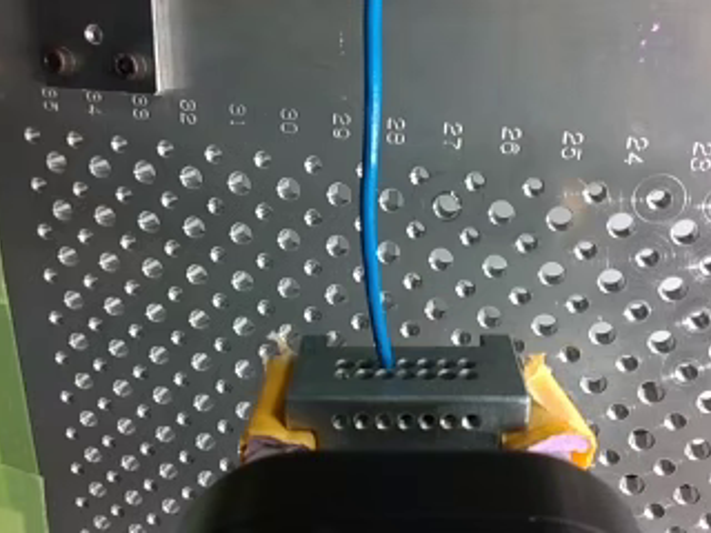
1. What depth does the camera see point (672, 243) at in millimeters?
218mm.
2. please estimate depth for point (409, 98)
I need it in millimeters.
229mm.
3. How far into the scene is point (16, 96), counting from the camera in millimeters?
275mm.
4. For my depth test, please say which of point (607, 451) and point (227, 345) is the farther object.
Point (227, 345).
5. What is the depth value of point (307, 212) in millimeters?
254mm.
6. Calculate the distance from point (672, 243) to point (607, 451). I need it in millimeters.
86mm.
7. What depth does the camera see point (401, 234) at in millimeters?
245mm.
